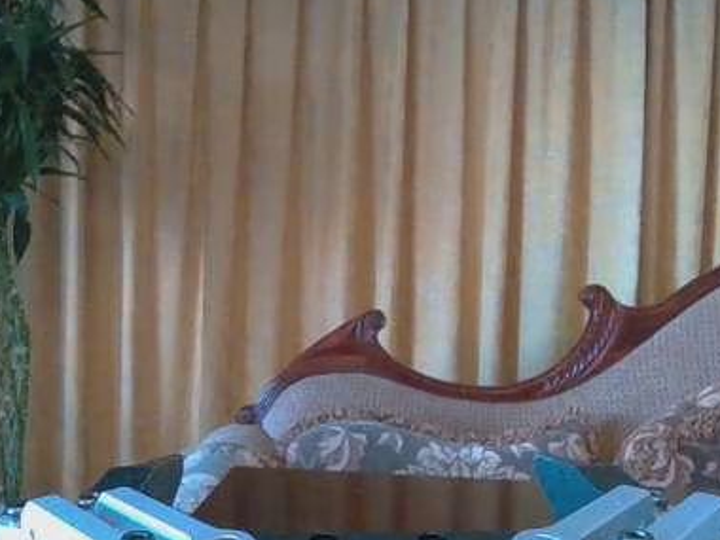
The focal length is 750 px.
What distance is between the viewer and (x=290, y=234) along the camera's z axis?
246.1 cm

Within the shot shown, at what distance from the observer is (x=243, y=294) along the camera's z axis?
2.472 metres

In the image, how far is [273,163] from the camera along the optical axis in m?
2.461

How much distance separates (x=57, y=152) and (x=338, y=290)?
0.960 metres

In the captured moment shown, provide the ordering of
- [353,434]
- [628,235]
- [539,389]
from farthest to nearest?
[628,235]
[539,389]
[353,434]

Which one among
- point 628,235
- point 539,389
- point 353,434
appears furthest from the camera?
point 628,235

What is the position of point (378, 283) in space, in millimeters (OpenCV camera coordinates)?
(56, 45, 2449)

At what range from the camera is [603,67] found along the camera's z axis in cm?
240.3

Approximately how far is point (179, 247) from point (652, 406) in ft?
5.003

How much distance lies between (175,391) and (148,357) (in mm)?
146

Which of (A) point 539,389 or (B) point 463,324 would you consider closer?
(A) point 539,389

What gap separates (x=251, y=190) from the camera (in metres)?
2.466

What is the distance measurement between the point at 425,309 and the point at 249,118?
854 millimetres

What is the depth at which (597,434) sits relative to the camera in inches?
67.64

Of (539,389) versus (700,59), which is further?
(700,59)

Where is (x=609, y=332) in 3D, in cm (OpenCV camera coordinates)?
(62.7, 15.9, 191.0)

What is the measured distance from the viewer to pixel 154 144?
2.478m

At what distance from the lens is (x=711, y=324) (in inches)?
72.72

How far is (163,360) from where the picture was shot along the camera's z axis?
8.150 ft

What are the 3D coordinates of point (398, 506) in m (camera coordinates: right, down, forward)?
(0.033, 0.205, 0.641)

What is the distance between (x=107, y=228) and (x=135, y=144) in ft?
0.970

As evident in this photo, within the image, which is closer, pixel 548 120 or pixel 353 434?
pixel 353 434

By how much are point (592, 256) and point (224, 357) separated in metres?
1.237
